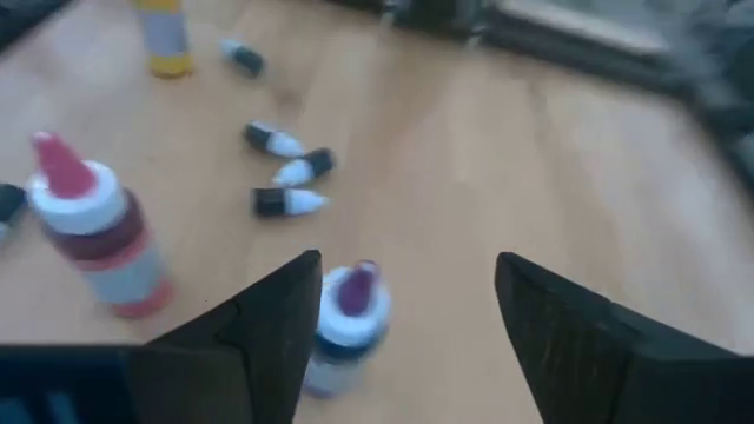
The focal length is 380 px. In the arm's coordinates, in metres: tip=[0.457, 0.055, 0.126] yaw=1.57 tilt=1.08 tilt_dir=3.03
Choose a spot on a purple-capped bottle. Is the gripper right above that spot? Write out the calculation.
Purple-capped bottle: at (345, 309)
Spot straight below the gripper: (372, 351)
Error right in the picture: about -0.014 m
Error up in the picture: about 0.010 m
Picture right, in the arm's axes = (cos(yaw), sin(yaw)) = (cos(1.57), sin(1.57)) = (0.001, 1.000)
Picture up, in the arm's axes = (-sin(yaw), cos(yaw)) = (-1.000, 0.001)
Move = error right * picture right + error up * picture up = -0.014 * (0.001, 1.000) + 0.010 * (-1.000, 0.001) = (-0.010, -0.014) m
New position = tip + move = (0.457, 0.055) + (-0.010, -0.014) = (0.447, 0.041) m
Distance to move = sqrt((-0.010)^2 + (-0.014)^2) = 0.017 m
Lined up (within 0.02 m)? 0.017 < 0.02, so yes
